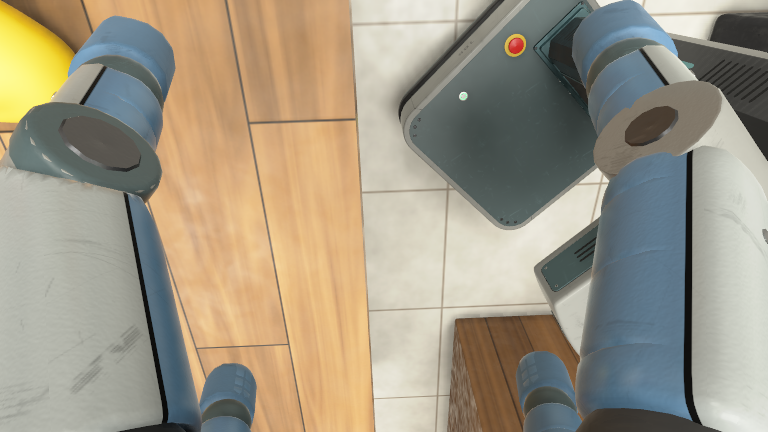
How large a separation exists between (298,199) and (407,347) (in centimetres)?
141.1

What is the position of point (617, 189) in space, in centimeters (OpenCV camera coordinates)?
(3.8, -0.4, 7.1)

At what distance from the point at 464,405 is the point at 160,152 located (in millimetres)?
1426

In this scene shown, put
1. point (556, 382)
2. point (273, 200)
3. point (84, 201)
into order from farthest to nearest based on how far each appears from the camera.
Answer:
point (273, 200), point (556, 382), point (84, 201)

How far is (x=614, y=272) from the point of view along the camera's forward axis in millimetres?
61

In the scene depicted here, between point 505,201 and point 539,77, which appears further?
point 505,201

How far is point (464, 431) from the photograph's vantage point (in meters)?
1.565

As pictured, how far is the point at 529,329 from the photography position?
5.300 feet

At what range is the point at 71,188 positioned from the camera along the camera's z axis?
2.49 inches

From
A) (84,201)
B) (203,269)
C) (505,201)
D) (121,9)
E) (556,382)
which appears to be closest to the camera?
(84,201)

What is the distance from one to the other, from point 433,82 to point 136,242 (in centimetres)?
104.3

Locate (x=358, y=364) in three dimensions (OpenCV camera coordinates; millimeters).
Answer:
(-35, 201, 590)

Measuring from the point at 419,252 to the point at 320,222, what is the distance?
3.524 feet

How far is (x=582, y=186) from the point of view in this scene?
4.669 feet

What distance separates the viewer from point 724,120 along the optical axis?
0.215 feet

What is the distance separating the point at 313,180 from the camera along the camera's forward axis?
0.455 metres

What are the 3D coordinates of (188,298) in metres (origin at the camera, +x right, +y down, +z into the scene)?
(-0.236, 0.100, 0.526)

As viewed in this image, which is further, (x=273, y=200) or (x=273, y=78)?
(x=273, y=200)

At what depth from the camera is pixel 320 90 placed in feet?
1.346

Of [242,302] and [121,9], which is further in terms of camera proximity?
[242,302]

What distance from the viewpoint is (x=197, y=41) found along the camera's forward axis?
0.386 meters

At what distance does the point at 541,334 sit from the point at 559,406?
1.571m

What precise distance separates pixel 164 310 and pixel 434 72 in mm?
1145
